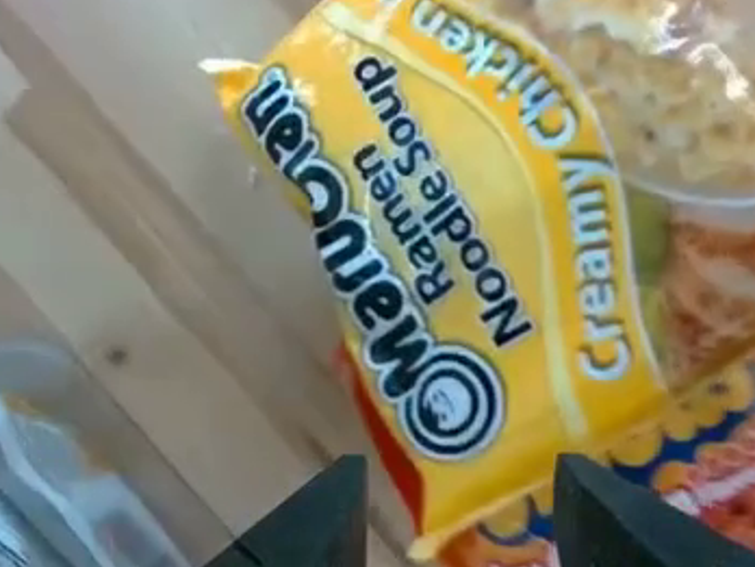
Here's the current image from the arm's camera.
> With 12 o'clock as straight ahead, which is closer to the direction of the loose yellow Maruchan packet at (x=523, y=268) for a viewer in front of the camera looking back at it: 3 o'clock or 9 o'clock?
9 o'clock
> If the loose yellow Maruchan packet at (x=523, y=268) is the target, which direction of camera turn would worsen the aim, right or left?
Left
